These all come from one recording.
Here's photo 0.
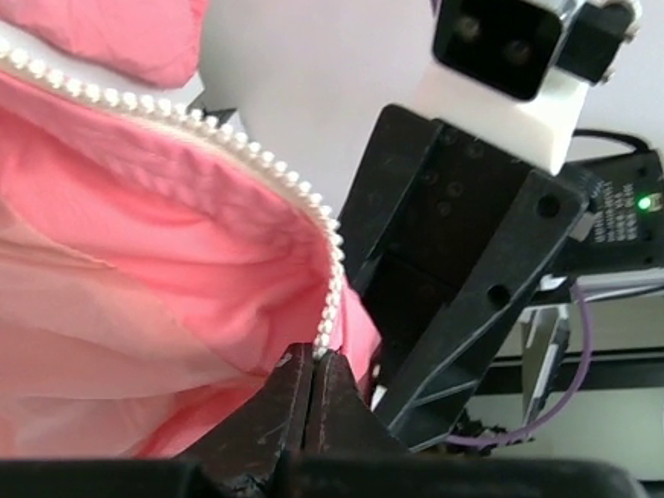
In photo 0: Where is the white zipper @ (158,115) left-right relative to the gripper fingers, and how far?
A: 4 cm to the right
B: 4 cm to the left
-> B: 4 cm to the left
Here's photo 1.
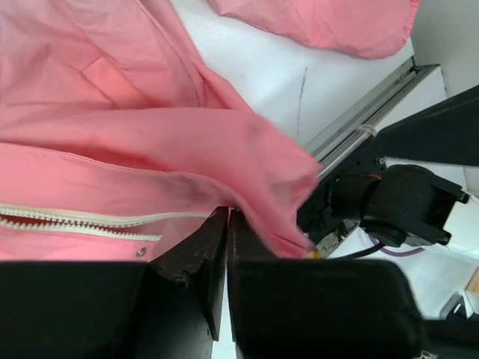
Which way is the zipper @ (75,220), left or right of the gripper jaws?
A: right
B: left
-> B: left
